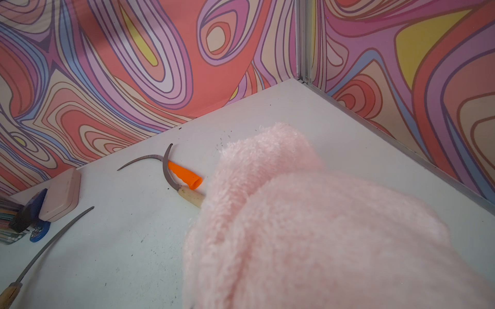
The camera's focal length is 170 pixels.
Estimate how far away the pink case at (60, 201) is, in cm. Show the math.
Actual size ≈ 15.5 cm
Endpoints: (53, 221), (73, 168)
Size in the image = √((73 - 53)² + (221 - 168)²) = 57 px
Distance from the camera = focal length · actual size / size in the image = 170 · 15.5 / 57 = 46.2 cm
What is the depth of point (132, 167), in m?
0.505
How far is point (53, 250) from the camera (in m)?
0.377
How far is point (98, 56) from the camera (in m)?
0.470
